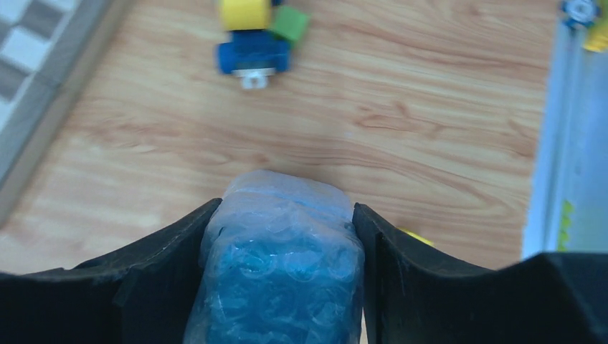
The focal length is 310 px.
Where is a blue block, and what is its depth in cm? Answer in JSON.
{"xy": [254, 51], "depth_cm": 24.3}
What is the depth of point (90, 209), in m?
0.275
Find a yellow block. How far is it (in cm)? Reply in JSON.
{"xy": [244, 13], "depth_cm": 20.9}
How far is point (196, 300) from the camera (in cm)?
10.1
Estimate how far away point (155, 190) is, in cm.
27.9
